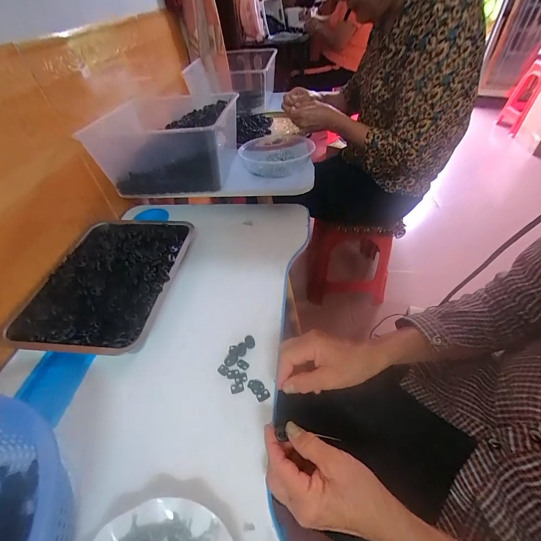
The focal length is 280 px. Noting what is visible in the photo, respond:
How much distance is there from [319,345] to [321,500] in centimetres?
14.8

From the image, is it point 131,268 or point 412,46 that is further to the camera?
point 412,46

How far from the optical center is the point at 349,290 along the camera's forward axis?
120.1 cm

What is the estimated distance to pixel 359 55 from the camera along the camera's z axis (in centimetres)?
221.2

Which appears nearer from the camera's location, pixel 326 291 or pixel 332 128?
pixel 332 128

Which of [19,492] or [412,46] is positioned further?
[412,46]

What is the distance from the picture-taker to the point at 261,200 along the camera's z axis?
2.311 ft

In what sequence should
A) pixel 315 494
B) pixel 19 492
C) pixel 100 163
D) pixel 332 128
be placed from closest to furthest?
pixel 315 494 → pixel 19 492 → pixel 100 163 → pixel 332 128

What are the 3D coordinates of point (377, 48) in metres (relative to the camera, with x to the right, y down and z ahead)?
(0.288, -0.594, 0.739)

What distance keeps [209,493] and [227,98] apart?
832 millimetres

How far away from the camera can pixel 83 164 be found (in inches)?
23.82

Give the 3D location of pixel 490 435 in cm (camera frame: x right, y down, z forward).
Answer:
(25.4, 19.0, 31.5)

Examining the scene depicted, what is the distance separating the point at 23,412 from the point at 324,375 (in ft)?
1.088

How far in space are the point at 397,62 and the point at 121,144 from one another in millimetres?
646

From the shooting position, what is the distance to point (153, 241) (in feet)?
1.767

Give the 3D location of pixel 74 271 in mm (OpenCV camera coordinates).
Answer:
(-340, 2, 480)

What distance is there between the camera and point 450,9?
0.543 meters

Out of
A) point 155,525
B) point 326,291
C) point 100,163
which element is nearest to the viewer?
point 155,525

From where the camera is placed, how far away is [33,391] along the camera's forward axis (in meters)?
0.431

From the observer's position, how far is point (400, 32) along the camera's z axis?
2.123 ft

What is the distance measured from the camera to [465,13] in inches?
21.71

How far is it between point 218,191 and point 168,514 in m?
0.552

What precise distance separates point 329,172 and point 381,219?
0.233m
